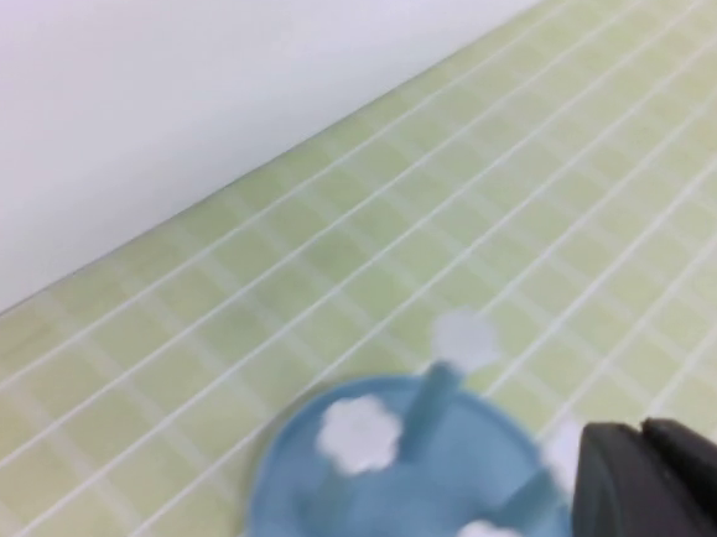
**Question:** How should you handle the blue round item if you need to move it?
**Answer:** Grip its rim gently and keep it level.

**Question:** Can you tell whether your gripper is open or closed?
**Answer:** No, too little of the gripper is in view to tell whether it is open or closed.

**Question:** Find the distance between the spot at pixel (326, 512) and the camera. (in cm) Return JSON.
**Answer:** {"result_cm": 45.1}

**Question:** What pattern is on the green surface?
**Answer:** A checked pattern with pale lines.

